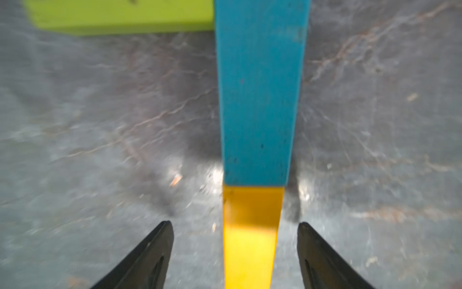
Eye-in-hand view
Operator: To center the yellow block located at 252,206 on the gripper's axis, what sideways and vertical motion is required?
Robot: Jog 0.9 cm right and 2.8 cm up.
